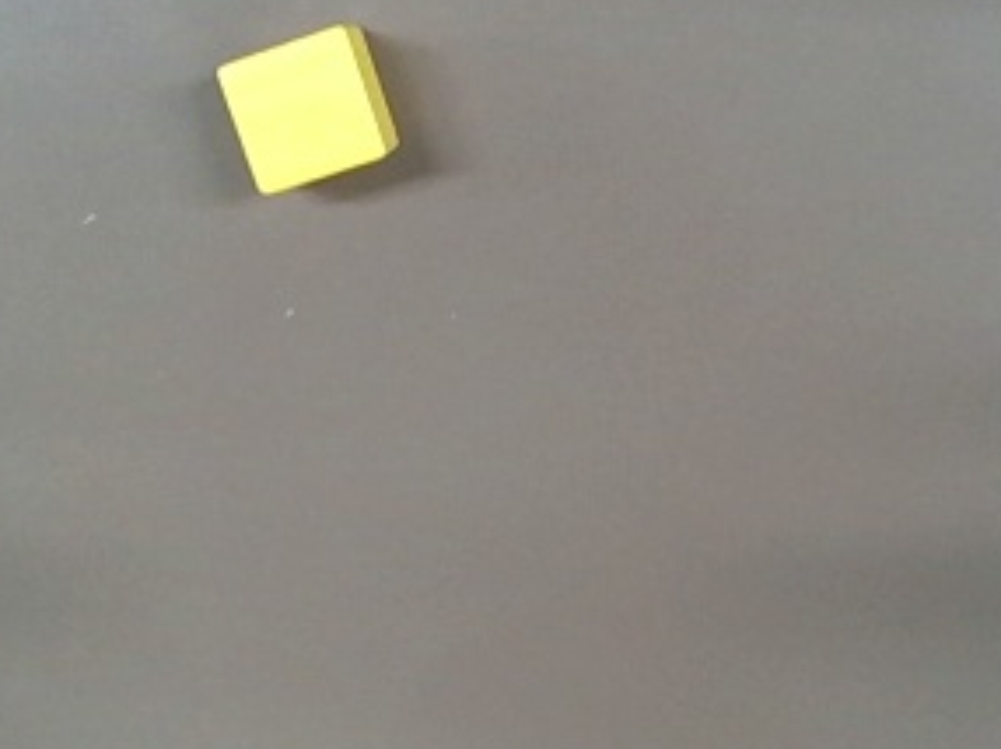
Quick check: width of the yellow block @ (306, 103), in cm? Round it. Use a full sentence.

The real width of the yellow block @ (306, 103) is roughly 5 cm.

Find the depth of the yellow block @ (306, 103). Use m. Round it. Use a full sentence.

The yellow block @ (306, 103) lies at roughly 0.49 m from the camera.

